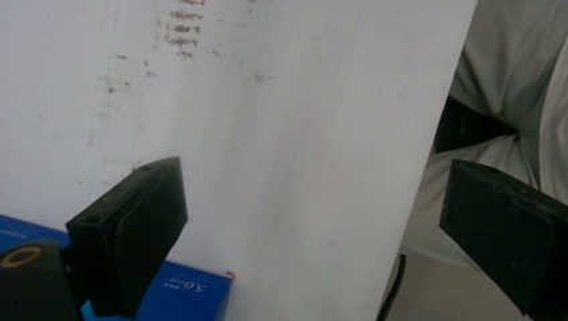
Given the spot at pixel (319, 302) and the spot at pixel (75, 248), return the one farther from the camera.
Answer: spot at pixel (319, 302)
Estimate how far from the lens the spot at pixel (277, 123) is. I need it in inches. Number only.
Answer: 10.2
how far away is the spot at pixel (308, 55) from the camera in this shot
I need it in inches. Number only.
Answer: 9.9
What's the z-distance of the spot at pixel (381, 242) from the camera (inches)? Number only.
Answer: 10.6
